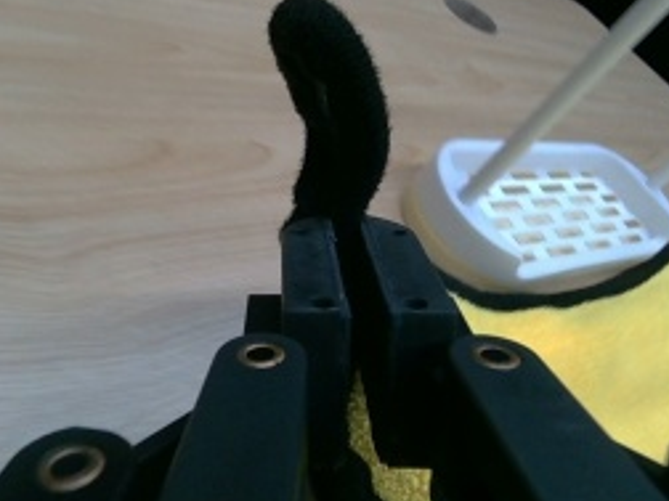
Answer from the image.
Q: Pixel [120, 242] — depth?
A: 17.0 centimetres
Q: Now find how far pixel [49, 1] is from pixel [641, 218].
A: 30.7 centimetres
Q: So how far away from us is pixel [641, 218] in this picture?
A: 31.9 centimetres
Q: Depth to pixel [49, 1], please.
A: 22.5 centimetres
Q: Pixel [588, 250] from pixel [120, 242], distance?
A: 20.4 centimetres
